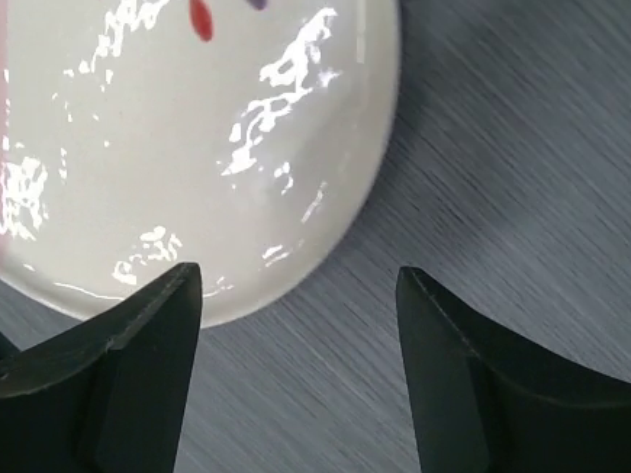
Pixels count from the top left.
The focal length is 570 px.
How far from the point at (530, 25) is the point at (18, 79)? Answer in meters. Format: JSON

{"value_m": 0.175}

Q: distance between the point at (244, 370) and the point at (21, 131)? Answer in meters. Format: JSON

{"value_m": 0.129}

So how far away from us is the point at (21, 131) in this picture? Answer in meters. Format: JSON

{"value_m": 0.211}

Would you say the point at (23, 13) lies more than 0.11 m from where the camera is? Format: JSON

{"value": true}

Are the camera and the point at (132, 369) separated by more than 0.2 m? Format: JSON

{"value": false}

